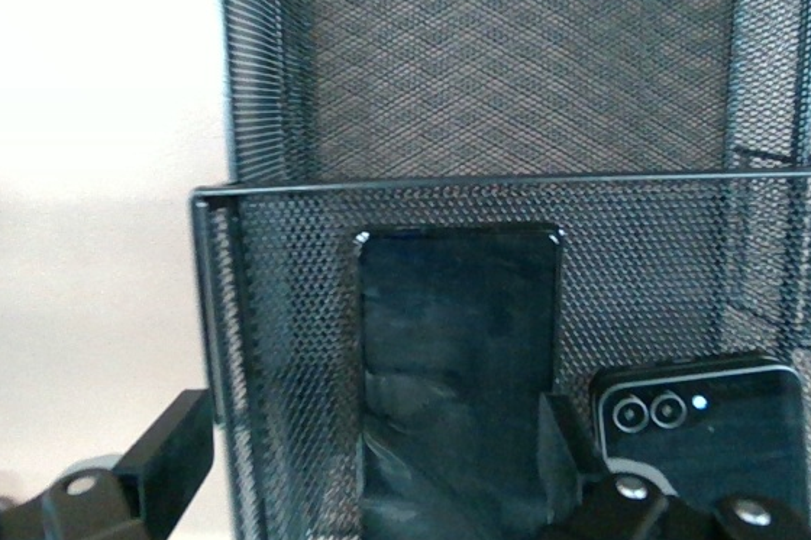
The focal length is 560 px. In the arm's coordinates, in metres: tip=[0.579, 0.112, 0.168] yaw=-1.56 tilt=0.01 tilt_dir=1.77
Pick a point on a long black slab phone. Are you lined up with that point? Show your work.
Long black slab phone: pixel (451, 375)
Spot straight below the gripper: (387, 358)
Gap right in the image ≈ 0.023 m
Gap up in the image ≈ -0.007 m
Image right, in the arm's axes = (cos(yaw), sin(yaw)) = (cos(-1.56), sin(-1.56)) = (0.011, -1.000)
Image up, in the arm's axes = (-sin(yaw), cos(yaw)) = (1.000, 0.011)
Move = gap right · image right + gap up · image up = 0.023 · (0.011, -1.000) + (-0.007) · (1.000, 0.011) = (-0.007, -0.023) m
Target = tip + move = (0.579, 0.112) + (-0.007, -0.023) = (0.572, 0.089) m
Distance to move = √((-0.007)² + (-0.023)²) = 0.024 m
Lined up (within 0.02 m)? 0.024 ≥ 0.02, so no
